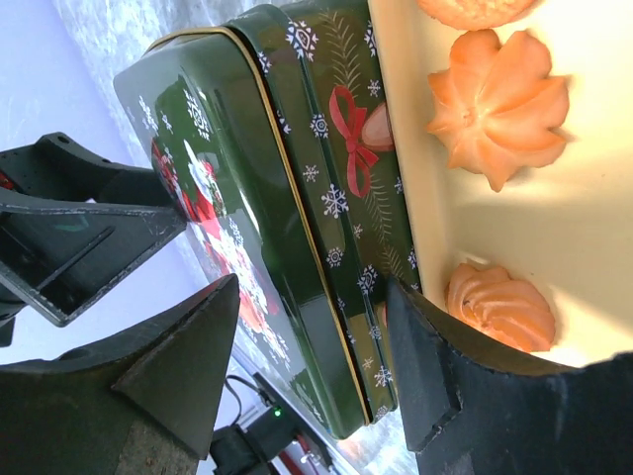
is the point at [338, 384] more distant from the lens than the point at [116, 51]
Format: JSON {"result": false}
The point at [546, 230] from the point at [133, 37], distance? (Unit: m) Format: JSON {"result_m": 0.369}
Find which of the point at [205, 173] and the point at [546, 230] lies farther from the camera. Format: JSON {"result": "point at [205, 173]"}
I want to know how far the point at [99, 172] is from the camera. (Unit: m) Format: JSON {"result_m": 0.268}
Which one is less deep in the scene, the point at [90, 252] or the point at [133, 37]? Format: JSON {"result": "point at [90, 252]"}
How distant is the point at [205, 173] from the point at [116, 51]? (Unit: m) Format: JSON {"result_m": 0.361}
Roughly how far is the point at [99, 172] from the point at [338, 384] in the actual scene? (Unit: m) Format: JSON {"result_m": 0.224}
